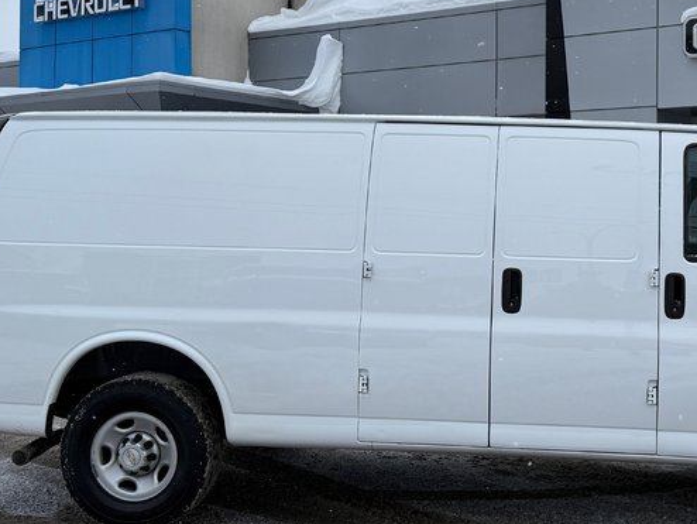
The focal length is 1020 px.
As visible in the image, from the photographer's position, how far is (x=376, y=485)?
6334 mm

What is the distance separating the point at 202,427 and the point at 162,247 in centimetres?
94

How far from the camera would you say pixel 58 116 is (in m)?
5.77

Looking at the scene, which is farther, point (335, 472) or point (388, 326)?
point (335, 472)

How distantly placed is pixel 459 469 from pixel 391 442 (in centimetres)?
155

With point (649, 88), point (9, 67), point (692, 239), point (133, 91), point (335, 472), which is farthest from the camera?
point (9, 67)

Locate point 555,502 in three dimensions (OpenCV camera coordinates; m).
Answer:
(1.20, 1.39, 5.89)

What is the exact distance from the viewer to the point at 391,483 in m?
6.37

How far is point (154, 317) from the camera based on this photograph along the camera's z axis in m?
5.50

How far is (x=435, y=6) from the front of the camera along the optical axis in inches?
646

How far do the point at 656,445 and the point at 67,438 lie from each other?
3001 mm

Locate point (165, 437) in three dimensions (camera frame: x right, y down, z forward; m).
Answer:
(-0.93, 0.90, 5.54)

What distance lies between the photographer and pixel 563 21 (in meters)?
13.9

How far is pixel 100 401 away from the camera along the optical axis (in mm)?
5516

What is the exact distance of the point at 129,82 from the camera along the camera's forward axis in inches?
646

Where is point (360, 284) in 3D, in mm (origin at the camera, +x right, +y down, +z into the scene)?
(68, 113, 5250)

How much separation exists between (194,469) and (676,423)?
244 centimetres

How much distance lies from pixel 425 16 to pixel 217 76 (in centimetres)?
521

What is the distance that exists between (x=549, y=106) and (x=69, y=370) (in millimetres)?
9895

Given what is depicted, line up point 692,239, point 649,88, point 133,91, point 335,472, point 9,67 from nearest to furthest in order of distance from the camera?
point 692,239 < point 335,472 < point 649,88 < point 133,91 < point 9,67

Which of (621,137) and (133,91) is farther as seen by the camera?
(133,91)

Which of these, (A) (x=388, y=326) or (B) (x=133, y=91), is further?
(B) (x=133, y=91)

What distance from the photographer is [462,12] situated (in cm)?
1580
